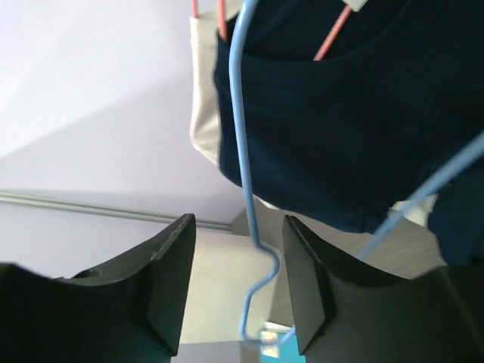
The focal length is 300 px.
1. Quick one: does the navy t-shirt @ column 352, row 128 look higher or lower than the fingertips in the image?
Higher
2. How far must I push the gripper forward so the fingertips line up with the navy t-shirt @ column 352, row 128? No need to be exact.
Roughly 15 cm
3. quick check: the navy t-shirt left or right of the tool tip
Right
